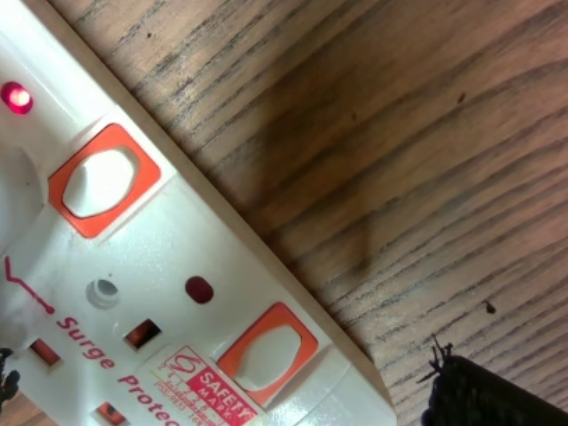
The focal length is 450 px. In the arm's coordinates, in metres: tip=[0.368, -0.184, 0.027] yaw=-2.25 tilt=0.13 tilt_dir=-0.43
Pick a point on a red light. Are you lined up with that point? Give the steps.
Red light: pixel (17, 98)
Where the gripper would land: (219, 354)
Offset right in the image ~ -0.040 m
Offset up in the image ~ 0.056 m
Image right, in the arm's axes = (cos(yaw), sin(yaw)) = (cos(-2.25), sin(-2.25)) = (-0.628, -0.778)
Image up, in the arm's axes = (-sin(yaw), cos(yaw)) = (0.778, -0.628)
Move = offset right * image right + offset up * image up = -0.040 * (-0.628, -0.778) + 0.056 * (0.778, -0.628) = (0.069, -0.004) m
Target = tip + move = (0.368, -0.184) + (0.069, -0.004) = (0.437, -0.188) m
Length of the move = sqrt(0.069**2 + (-0.004)**2) = 0.069 m
Lined up (within 0.02 m)? 0.069 >= 0.02, so no
